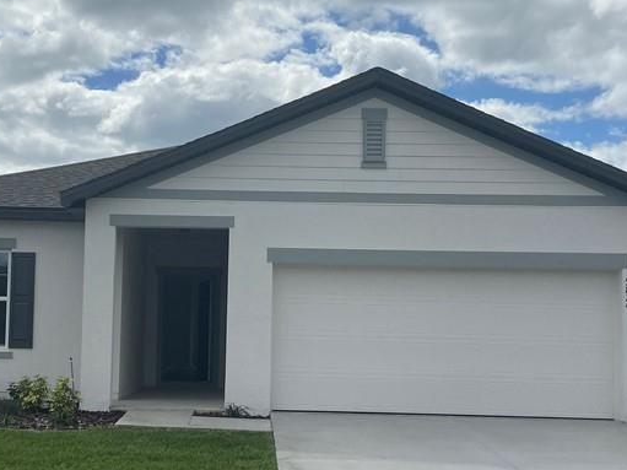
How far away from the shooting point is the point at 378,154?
13.5m

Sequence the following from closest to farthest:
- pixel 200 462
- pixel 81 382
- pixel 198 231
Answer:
pixel 200 462 → pixel 81 382 → pixel 198 231

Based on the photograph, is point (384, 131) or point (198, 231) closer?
point (384, 131)

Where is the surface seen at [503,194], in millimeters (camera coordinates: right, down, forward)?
(2901, -605, 13537)

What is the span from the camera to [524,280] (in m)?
13.6

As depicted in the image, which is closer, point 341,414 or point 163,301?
point 341,414

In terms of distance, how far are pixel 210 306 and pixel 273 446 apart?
26.6 ft

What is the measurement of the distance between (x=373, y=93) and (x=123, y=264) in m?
4.86

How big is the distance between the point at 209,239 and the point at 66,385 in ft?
18.6

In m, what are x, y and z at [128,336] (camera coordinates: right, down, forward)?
(-3.26, 1.79, 14.73)

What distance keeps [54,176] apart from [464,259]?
27.2 feet

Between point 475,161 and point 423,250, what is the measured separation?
5.28 ft

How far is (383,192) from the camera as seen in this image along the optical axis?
1341 centimetres

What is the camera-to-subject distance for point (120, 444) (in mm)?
10056

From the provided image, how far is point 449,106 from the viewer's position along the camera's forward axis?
13366 millimetres

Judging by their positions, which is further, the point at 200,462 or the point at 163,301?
the point at 163,301

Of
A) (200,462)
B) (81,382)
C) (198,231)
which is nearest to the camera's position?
(200,462)

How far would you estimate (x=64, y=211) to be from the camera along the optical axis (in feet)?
45.6

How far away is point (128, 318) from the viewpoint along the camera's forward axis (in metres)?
14.7

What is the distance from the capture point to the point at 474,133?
44.6 feet

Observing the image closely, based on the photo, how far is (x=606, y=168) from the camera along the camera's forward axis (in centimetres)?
1326

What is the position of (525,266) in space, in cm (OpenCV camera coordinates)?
(323, 51, 1345)

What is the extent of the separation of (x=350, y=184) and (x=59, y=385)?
5388mm
